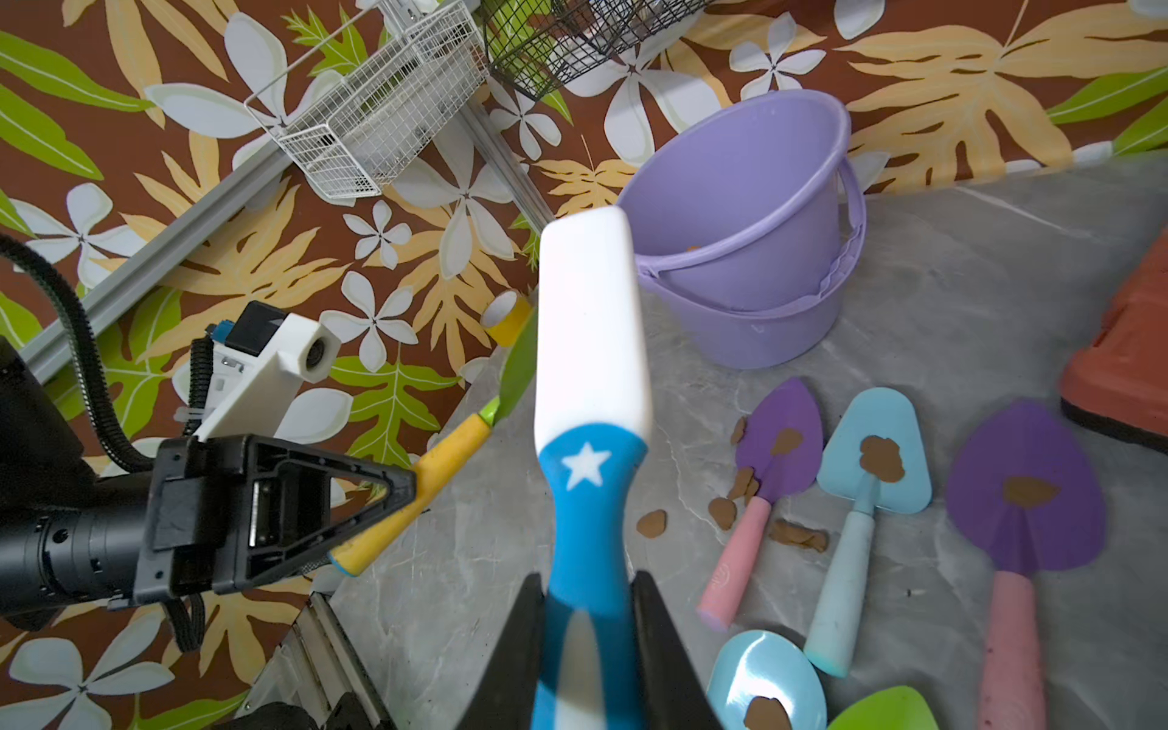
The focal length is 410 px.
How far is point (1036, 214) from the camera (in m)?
0.371
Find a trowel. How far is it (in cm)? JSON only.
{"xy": [873, 469], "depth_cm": 32.2}
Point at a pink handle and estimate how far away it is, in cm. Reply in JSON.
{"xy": [736, 564], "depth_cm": 31.4}
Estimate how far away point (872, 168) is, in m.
0.494
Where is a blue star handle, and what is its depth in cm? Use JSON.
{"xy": [590, 688], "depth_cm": 7.1}
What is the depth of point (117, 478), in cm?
20.8
